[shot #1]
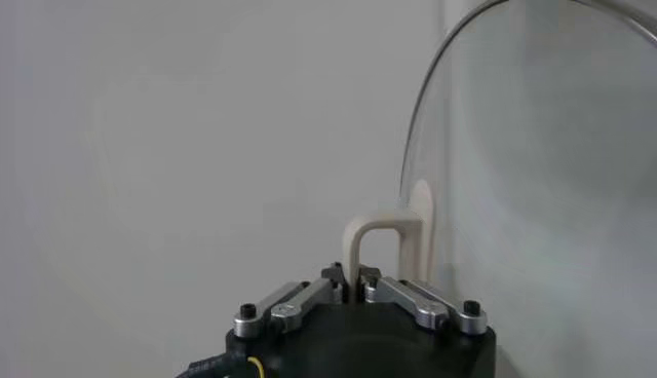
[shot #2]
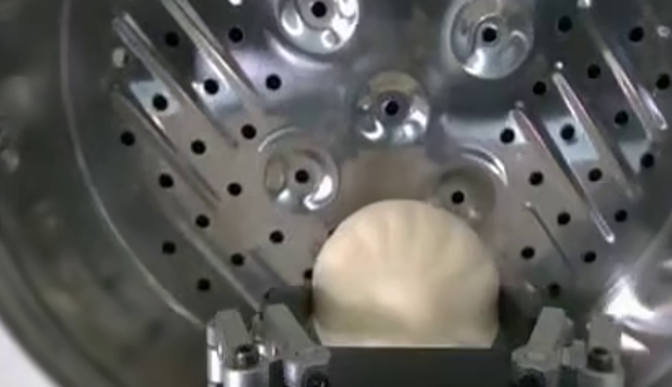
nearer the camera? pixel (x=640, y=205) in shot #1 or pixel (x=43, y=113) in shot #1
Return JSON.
{"value": "pixel (x=640, y=205) in shot #1"}
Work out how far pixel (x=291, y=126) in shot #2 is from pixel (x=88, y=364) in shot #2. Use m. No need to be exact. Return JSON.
{"value_m": 0.12}
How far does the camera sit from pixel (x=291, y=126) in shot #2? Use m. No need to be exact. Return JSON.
{"value_m": 0.24}
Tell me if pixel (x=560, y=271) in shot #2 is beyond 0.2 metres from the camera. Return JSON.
{"value": true}
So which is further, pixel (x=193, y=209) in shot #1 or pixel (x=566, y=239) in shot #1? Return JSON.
{"value": "pixel (x=193, y=209) in shot #1"}
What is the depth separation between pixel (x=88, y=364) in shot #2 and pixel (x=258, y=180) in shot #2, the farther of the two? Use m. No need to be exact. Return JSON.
{"value_m": 0.04}
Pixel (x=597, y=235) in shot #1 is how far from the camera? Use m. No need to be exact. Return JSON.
{"value_m": 0.23}
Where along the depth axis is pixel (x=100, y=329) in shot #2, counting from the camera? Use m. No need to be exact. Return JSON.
{"value_m": 0.22}
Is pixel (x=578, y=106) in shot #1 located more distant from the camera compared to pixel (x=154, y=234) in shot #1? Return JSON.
{"value": false}
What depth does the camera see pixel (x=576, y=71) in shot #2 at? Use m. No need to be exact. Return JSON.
{"value_m": 0.22}
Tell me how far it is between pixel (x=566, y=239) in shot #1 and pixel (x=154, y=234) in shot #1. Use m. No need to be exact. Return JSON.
{"value_m": 0.54}
